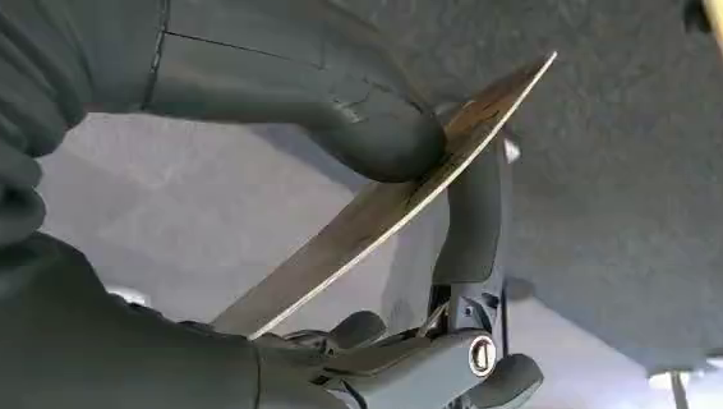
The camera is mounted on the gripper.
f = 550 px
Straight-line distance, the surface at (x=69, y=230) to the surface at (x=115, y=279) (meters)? 0.52
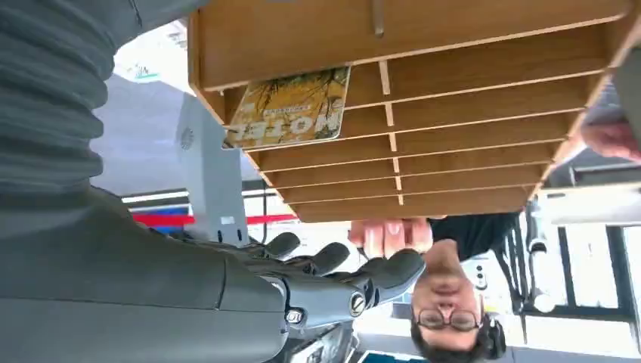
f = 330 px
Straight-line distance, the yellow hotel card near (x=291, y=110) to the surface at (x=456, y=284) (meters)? 0.75
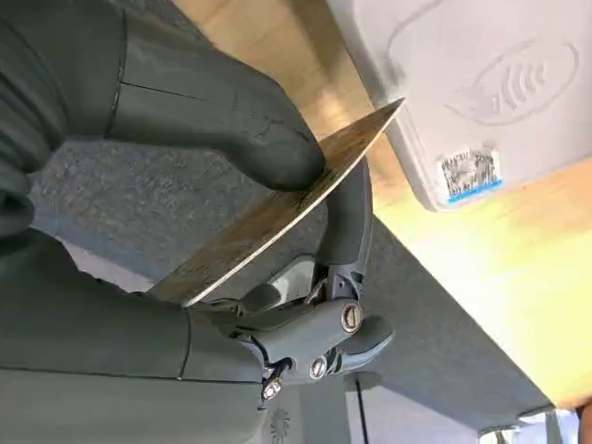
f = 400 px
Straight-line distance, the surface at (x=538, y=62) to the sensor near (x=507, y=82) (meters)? 0.01
